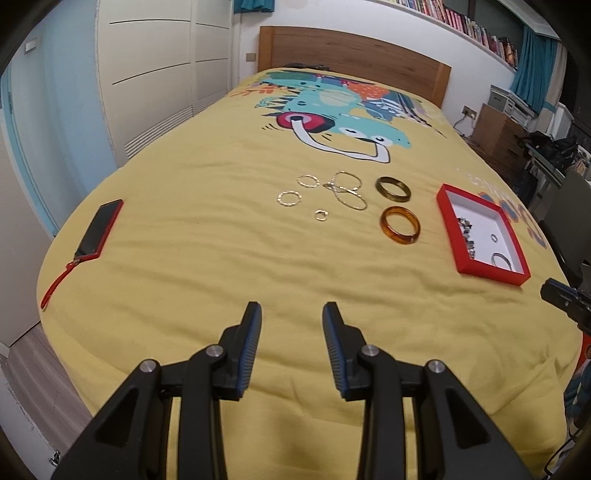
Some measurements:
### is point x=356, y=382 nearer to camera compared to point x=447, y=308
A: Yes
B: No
A

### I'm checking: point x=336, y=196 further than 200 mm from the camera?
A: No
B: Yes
B

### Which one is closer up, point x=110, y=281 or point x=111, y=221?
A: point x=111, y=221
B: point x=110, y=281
B

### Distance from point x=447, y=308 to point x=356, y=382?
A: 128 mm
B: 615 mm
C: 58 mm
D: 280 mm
D

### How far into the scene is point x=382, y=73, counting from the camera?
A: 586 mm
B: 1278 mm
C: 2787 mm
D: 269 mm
B

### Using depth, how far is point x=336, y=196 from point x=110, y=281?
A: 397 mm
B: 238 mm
A

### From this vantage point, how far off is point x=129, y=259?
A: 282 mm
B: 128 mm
A

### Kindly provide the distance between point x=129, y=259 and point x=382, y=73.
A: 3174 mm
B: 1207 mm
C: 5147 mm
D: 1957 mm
D

